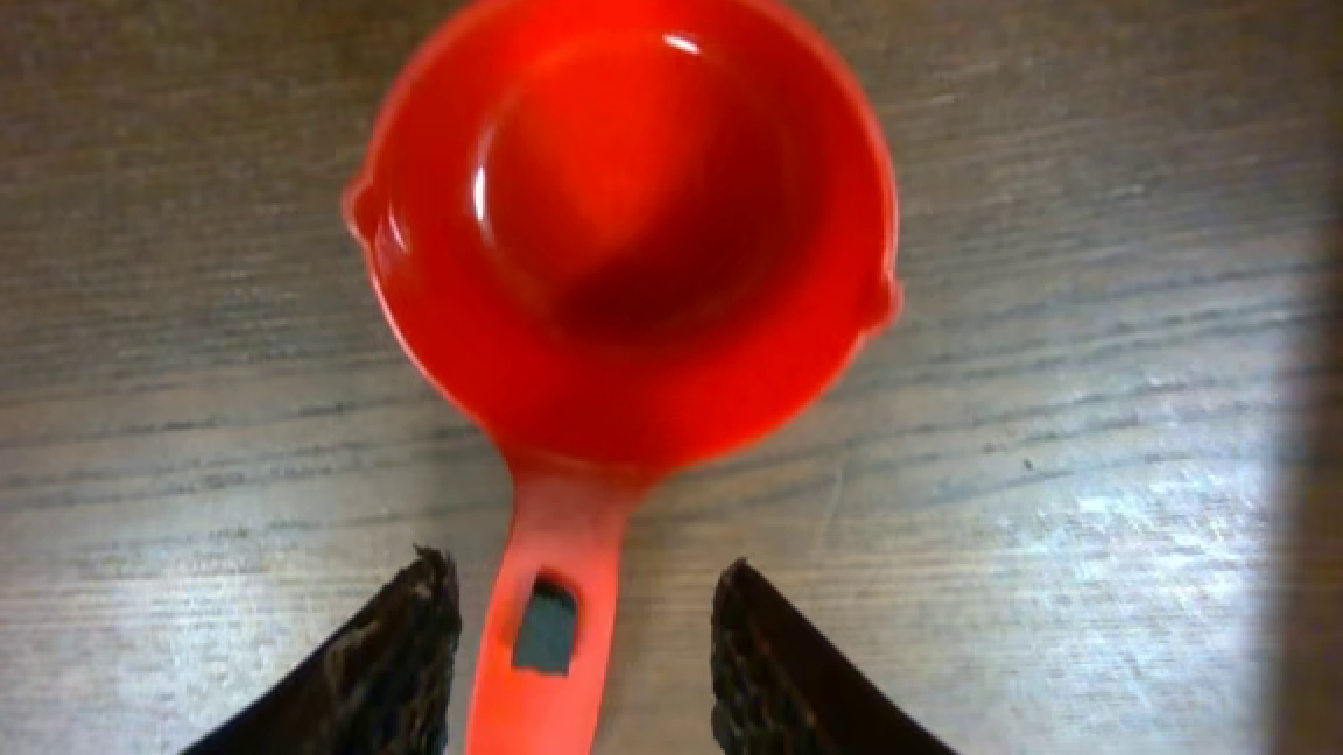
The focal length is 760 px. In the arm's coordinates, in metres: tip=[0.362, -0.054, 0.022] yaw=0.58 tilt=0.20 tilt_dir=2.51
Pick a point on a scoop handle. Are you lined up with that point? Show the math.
Scoop handle: at (537, 709)
Where the gripper would land: (601, 522)
Gap right in the image ≈ -0.011 m
Gap up in the image ≈ -0.033 m
Image right, in the arm's axes = (cos(yaw), sin(yaw)) = (cos(0.58), sin(0.58)) = (0.836, 0.548)
Image up, in the arm's axes = (-sin(yaw), cos(yaw)) = (-0.548, 0.836)
Move = gap right × image right + gap up × image up = -0.011 × (0.836, 0.548) + (-0.033) × (-0.548, 0.836) = (0.009, -0.034) m
Goal = tip + move = (0.362, -0.054) + (0.009, -0.034) = (0.371, -0.088) m
Length of the move = √(0.009² + (-0.034)²) = 0.035 m
Lined up (within 0.02 m)? 0.035 ≥ 0.02, so no
